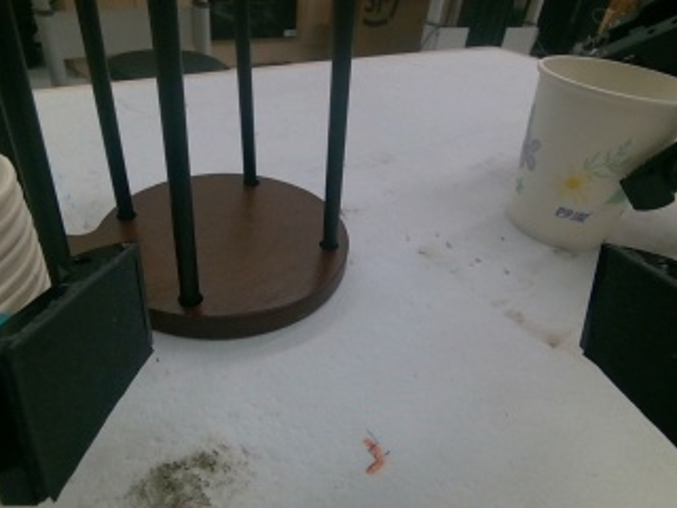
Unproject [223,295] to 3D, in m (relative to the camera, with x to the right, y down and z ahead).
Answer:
(-0.042, 0.015, 0.167)

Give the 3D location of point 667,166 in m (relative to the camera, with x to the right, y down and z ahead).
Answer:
(0.142, -0.038, 0.201)

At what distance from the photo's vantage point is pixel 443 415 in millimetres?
150

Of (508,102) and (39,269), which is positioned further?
(508,102)

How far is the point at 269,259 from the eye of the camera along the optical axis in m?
0.187

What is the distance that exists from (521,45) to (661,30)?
251.6cm

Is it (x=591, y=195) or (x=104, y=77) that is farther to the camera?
(x=591, y=195)

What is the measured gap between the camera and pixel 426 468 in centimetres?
13.4

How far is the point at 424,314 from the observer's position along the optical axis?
18.8cm

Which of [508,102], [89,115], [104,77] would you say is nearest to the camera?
[104,77]

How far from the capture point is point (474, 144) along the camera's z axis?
0.344m

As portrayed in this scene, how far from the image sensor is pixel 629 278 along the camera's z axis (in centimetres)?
8.0

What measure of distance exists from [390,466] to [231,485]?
0.148ft

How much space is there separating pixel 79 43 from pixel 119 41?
0.144 m

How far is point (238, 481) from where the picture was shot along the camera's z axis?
4.88 inches

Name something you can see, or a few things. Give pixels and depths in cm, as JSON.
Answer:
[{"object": "small orange scrap", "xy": [375, 451], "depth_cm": 13.6}, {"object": "white paper cup", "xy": [595, 159], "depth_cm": 21.0}]

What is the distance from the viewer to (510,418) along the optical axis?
15.2 centimetres

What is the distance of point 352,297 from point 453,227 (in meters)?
0.084
